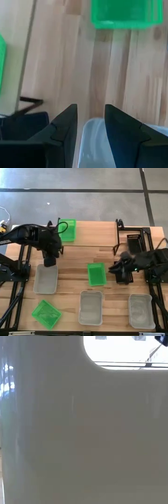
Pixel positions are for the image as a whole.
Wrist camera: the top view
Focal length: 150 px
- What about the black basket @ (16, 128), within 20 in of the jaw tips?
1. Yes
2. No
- 1
